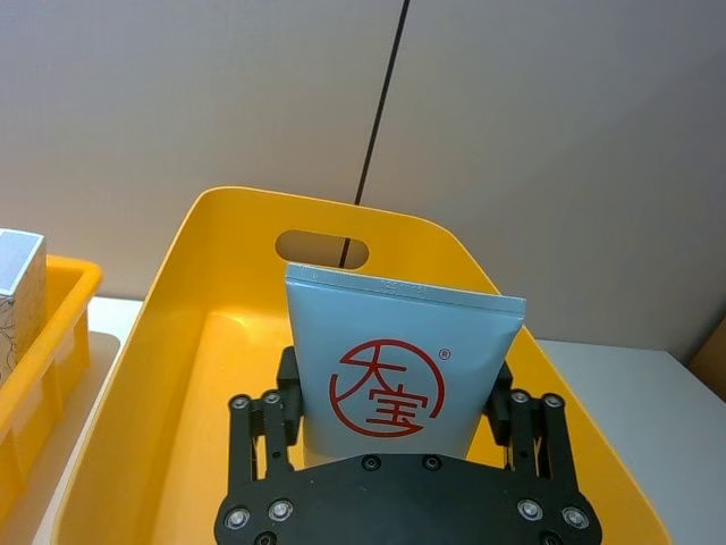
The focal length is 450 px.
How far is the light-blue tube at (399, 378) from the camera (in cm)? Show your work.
Real size ~ 6.4 cm
Edge pixels: (299, 363), (489, 392)
Apparent size = sqrt((489 - 299)**2 + (392 - 363)**2) = 192 px
Distance = focal length * real size / apparent size = 450 * 6.4 / 192 = 15.0 cm
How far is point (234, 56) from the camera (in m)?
0.302
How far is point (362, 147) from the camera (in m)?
0.349
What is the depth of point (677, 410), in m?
0.437
